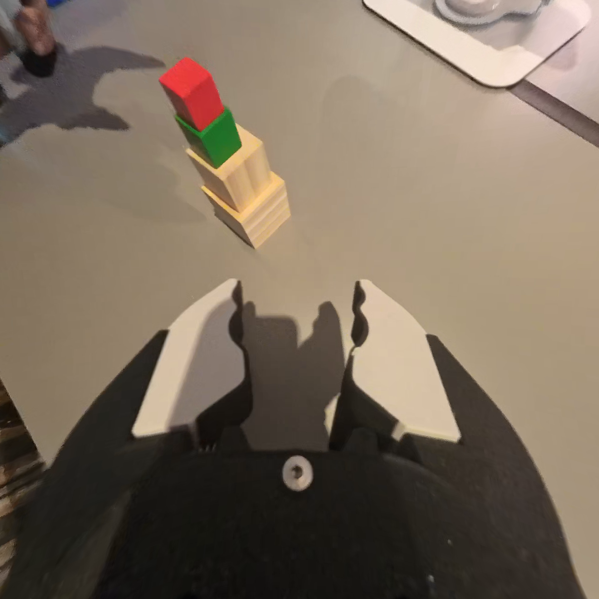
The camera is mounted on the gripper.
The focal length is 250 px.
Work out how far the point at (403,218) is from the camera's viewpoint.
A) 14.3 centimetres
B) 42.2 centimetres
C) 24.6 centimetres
C

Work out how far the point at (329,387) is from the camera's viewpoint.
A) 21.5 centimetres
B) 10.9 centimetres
A

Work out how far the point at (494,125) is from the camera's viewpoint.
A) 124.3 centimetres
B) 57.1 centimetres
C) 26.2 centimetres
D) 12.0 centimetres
C

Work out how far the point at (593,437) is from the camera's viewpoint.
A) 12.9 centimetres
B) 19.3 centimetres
B

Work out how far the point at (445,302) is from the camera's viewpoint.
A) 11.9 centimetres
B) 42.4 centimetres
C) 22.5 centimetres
C

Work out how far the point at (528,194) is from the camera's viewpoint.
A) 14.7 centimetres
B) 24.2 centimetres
B

